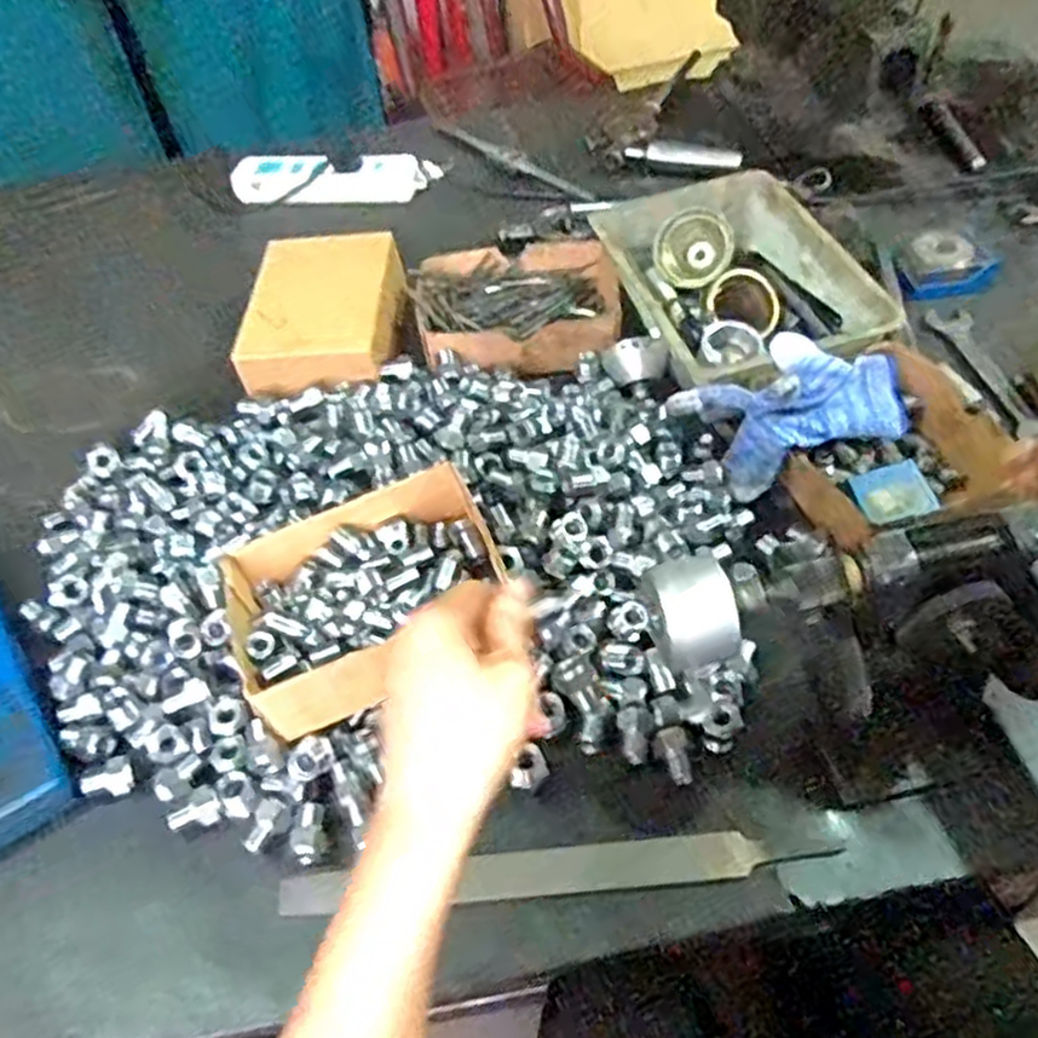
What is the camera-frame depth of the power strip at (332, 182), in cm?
96.5
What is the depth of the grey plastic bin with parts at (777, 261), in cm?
73.8
